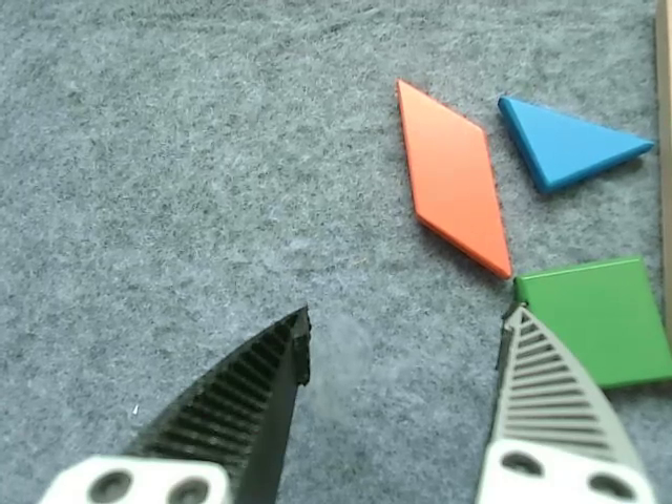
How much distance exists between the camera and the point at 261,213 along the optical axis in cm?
16.8

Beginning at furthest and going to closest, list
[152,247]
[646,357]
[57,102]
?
1. [57,102]
2. [152,247]
3. [646,357]

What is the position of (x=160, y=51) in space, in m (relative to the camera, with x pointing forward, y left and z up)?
(0.191, 0.070, 0.080)

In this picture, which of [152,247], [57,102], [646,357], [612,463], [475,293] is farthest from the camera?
[57,102]

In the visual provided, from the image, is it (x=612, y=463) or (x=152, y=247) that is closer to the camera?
(x=612, y=463)

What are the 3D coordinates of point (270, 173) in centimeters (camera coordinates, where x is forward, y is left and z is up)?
(17.1, 2.4, 2.8)

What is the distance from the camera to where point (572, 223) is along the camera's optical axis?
0.15 meters

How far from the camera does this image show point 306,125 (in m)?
0.17

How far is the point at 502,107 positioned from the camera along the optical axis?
15.4cm

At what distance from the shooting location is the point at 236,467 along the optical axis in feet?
0.26

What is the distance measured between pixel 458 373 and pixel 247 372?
72 mm

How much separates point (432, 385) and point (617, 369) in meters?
0.05

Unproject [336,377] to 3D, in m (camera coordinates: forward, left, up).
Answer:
(0.152, 0.000, -0.040)

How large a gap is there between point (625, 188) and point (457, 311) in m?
0.06

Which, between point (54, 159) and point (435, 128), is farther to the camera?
point (54, 159)

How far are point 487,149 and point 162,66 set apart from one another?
0.13 m

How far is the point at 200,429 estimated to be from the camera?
0.09m

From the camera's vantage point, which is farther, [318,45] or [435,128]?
[318,45]

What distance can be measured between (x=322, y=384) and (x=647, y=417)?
0.309 feet

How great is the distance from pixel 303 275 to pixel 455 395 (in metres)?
0.06

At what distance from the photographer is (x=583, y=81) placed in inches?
6.17

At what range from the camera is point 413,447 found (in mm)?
144

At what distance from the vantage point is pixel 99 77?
19.4 centimetres
